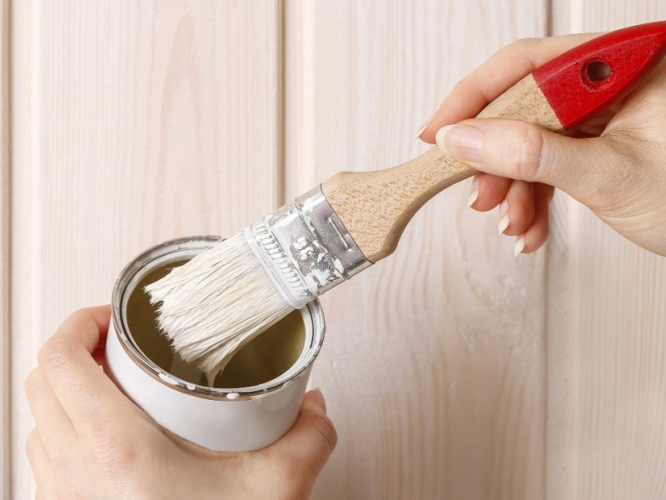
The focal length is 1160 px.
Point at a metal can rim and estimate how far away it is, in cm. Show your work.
Position in the image: (189, 387)
Endpoints: (114, 287), (302, 373)
Size in the image = sqrt((302 - 114)^2 + (373 - 287)^2) = 207 px
Physical size: about 7.1 cm
Distance from the camera = focal length * physical size / size in the image = 1160 * 7.1 / 207 = 39.8 cm
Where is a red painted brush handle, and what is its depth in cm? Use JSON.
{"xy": [522, 101], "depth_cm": 38.8}
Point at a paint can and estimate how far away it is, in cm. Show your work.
Position in the image: (185, 387)
Endpoints: (111, 311), (298, 412)
Size in the image = sqrt((298 - 111)^2 + (412 - 311)^2) = 213 px
Physical size: about 7.3 cm
Distance from the camera = focal length * physical size / size in the image = 1160 * 7.3 / 213 = 39.8 cm
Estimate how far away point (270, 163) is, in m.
0.498
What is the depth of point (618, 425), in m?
0.505
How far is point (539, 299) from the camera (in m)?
0.505
